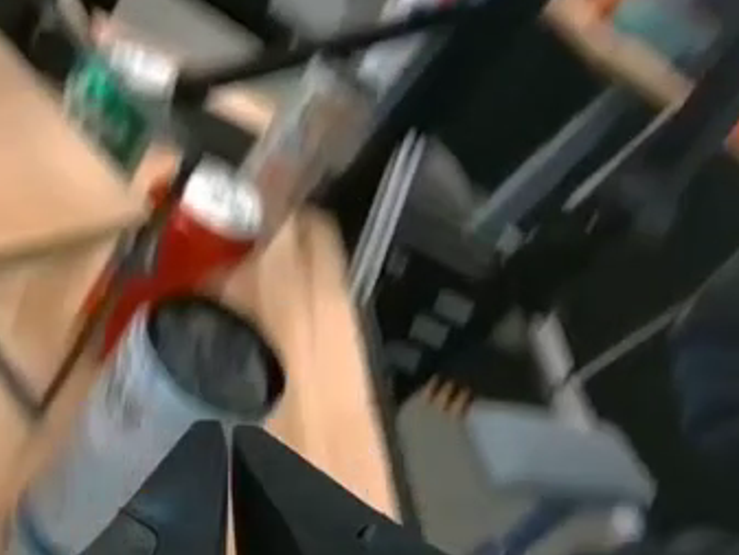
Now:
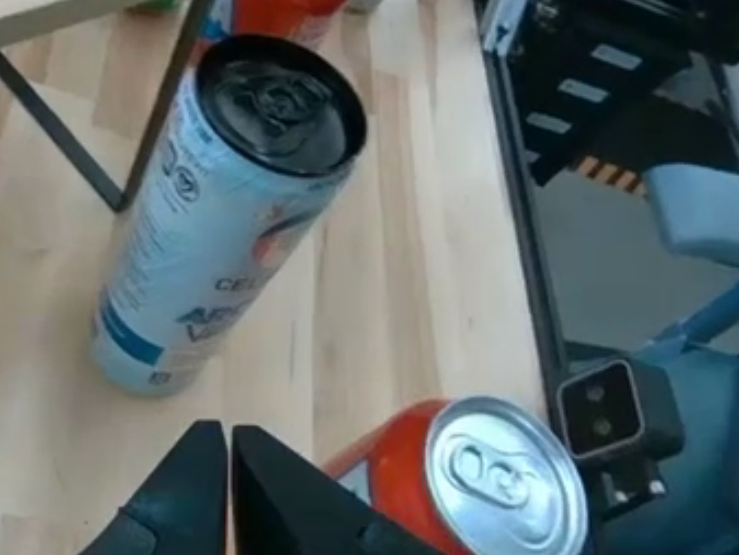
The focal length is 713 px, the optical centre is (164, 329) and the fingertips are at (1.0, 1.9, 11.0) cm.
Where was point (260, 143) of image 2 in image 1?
[199, 382]
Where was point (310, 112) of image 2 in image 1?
[239, 358]
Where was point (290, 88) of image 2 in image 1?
[223, 338]
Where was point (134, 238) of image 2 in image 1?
[65, 450]
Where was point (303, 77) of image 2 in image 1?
[233, 330]
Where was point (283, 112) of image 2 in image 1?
[218, 357]
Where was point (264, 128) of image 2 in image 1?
[202, 369]
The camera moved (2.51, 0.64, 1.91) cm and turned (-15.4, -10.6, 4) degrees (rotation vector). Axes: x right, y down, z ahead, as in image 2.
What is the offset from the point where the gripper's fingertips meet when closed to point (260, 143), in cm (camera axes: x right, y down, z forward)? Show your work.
In image 1: (199, 382)
Lens distortion: small
Corrected for the turn = (199, 382) rotated by (15.4, 10.6, -4) degrees = (333, 179)
Parallax in x = 333 − 260 = 73 px
Pixels from centre = 333 − 164 = 169 px
Depth = (focal length × move right − pixels from centre × move ahead) ÷ parallax = (713 × 2.51 − 169 × 1.91) ÷ 73 = (1789.63 − 322.79) ÷ 73 = 1466.84 ÷ 73 = 20.1 cm
Right of the camera = (x − centre x) × depth ÷ focal length = (260 − 164) × 20.1 ÷ 713 = 2.7 cm
Down from the camera = (y − centre y) × depth ÷ focal length = (143 − 329) × 20.1 ÷ 713 = -5.2 cm
Offset = (right, down, depth) − fingertips = (2.7, -5.2, 20.1) − (1.0, 1.9, 11.0) = (1.7, -7.1, 9.1) cm
Between the fingers? no
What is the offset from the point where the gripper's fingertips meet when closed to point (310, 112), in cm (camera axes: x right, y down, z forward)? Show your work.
In image 1: (239, 358)
Lens distortion: small
Corrected for the turn = (239, 358) rotated by (15.4, 10.6, -4) degrees = (376, 150)
Parallax in x = 376 − 310 = 66 px
Pixels from centre = 376 − 164 = 212 px
Depth = (focal length × move right − pixels from centre × move ahead) ÷ parallax = (713 × 2.51 − 212 × 1.91) ÷ 66 = (1789.63 − 404.92) ÷ 66 = 1384.71 ÷ 66 = 21.0 cm
Right of the camera = (x − centre x) × depth ÷ focal length = (310 − 164) × 21.0 ÷ 713 = 4.3 cm
Down from the camera = (y − centre y) × depth ÷ focal length = (112 − 329) × 21.0 ÷ 713 = -6.4 cm
Offset = (right, down, depth) − fingertips = (4.3, -6.4, 21.0) − (1.0, 1.9, 11.0) = (3.3, -8.3, 10.0) cm
Between the fingers? no
